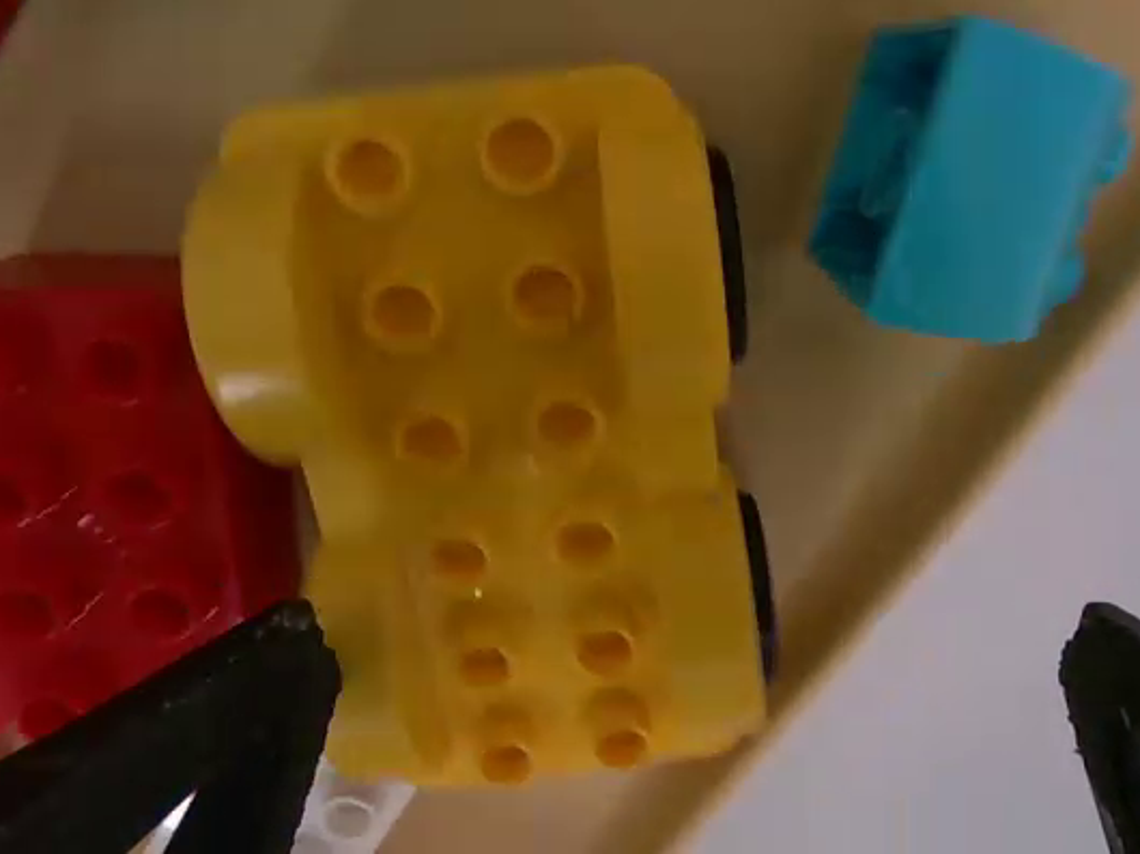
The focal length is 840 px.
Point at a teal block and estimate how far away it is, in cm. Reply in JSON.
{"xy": [984, 177], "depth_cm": 8.7}
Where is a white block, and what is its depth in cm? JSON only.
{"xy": [353, 816], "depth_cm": 13.7}
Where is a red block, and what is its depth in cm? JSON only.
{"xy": [112, 467], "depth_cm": 10.2}
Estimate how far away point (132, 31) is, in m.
0.106
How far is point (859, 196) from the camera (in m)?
0.110
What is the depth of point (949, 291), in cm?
9.2
